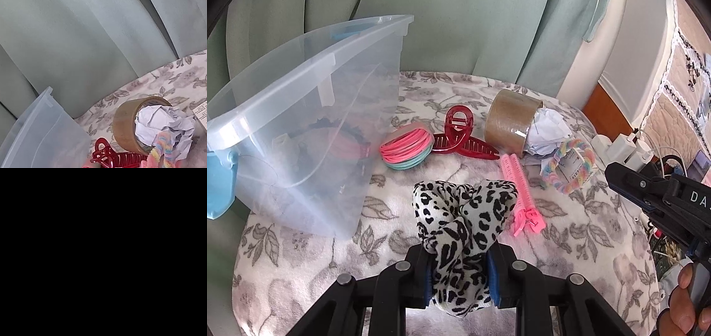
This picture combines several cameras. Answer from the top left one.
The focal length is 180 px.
Q: Find the distance between the surface at [162, 94] and the camera.
A: 0.370 meters
Q: depth from camera for the tape roll at [127, 121]
A: 0.230 meters
Q: Depth to the surface at [77, 136], please.
A: 0.394 meters
Q: Say whether the surface at [65, 69] is located less than 1 meter from the camera that shot this.
A: yep
Q: Give the depth of the surface at [100, 68] relative to the camera.
A: 0.477 meters
Q: How far would I have to move to get from the tape roll at [127, 121] to the surface at [38, 104] in a straight line?
A: 0.186 meters
